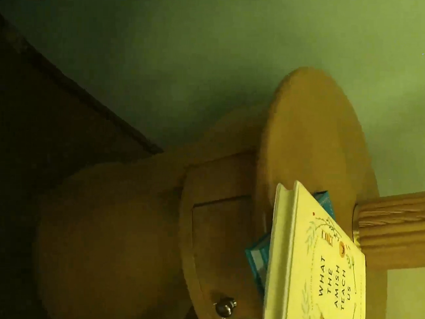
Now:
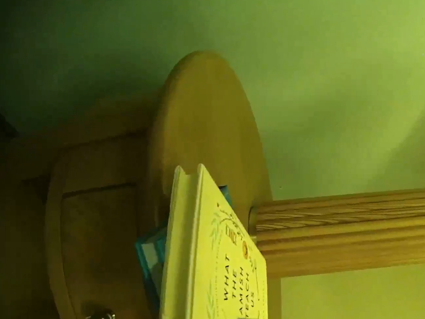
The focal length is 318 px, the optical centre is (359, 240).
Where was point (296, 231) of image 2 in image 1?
[394, 228]
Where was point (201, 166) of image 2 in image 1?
[297, 183]
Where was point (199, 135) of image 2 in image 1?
[301, 148]
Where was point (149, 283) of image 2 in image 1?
[258, 281]
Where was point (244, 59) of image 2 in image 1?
[346, 63]
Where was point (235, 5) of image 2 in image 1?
[330, 14]
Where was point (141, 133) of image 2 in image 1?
[252, 151]
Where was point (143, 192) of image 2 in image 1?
[255, 203]
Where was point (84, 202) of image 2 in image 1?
[210, 210]
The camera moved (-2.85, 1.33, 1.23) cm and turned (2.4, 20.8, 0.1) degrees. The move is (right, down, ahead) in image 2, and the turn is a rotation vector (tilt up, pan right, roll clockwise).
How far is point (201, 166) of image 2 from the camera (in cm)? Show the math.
Same point in image 1: (297, 183)
Lens distortion: too large to triangulate
Estimated depth ≈ 20.4 cm
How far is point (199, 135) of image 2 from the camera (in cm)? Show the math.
Same point in image 1: (301, 148)
Lens distortion: too large to triangulate
Estimated depth ≈ 29.4 cm
